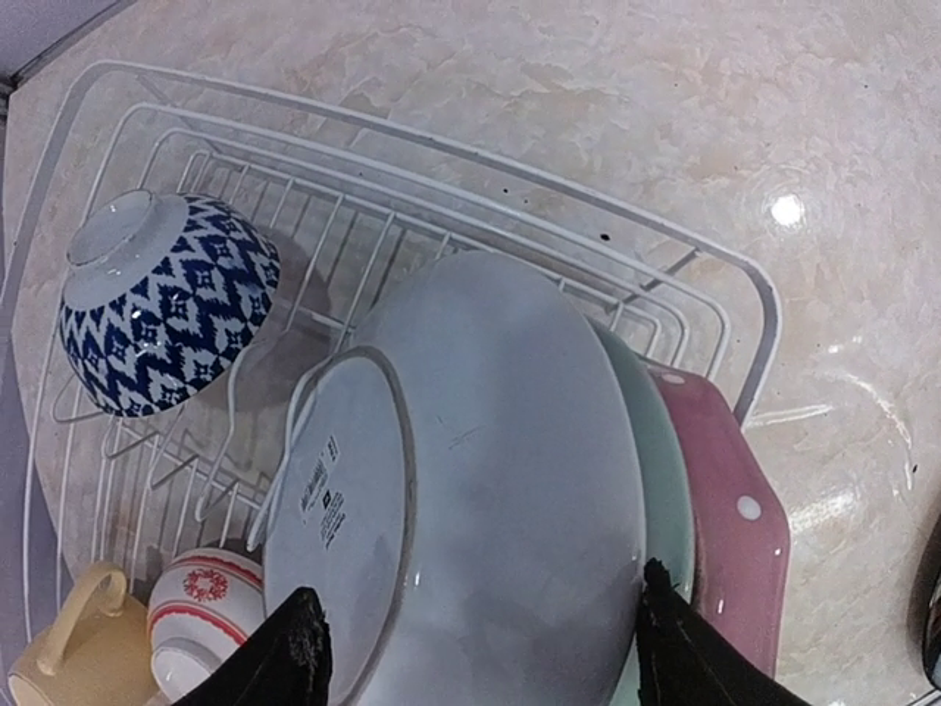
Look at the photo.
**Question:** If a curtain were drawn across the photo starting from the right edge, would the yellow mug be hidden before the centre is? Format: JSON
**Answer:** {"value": "no"}

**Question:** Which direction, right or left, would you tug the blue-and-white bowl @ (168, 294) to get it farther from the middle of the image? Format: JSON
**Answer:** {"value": "left"}

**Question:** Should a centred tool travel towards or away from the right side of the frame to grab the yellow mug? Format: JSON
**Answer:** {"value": "away from"}

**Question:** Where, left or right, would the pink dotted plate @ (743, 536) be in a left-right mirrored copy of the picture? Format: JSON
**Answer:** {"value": "left"}

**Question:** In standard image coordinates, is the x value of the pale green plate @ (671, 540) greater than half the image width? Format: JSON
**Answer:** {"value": "yes"}

